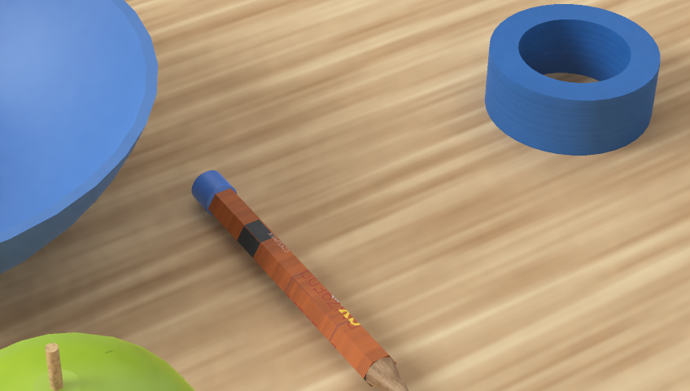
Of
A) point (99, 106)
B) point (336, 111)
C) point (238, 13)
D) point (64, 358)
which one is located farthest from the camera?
point (238, 13)

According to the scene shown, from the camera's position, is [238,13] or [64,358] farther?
[238,13]

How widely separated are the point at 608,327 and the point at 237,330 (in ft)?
0.302

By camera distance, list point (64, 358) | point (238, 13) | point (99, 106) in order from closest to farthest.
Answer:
point (64, 358)
point (99, 106)
point (238, 13)

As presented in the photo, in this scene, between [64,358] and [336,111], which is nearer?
[64,358]

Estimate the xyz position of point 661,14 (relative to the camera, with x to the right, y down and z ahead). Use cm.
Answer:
(10.0, -5.7, 52.7)

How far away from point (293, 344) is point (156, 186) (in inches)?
2.82

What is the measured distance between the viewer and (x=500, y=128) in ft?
1.571

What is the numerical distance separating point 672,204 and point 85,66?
16.4 centimetres

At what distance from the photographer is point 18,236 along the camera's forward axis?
0.379 metres

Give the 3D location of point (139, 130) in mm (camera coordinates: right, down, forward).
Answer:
(-50, -16, 409)

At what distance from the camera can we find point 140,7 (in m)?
0.525

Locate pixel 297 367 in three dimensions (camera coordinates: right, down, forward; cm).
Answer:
(-1.1, 4.1, 40.4)

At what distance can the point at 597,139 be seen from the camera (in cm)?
46.8

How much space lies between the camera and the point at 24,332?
412mm

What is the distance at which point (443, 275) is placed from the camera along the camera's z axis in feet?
1.412

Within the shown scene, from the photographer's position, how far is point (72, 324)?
41.4 centimetres

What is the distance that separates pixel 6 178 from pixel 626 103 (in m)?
0.171

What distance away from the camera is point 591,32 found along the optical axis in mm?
490

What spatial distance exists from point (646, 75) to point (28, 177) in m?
0.173

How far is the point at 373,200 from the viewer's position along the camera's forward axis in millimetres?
453

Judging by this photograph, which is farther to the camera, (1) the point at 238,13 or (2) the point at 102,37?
(1) the point at 238,13

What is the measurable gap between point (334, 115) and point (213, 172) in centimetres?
5.1
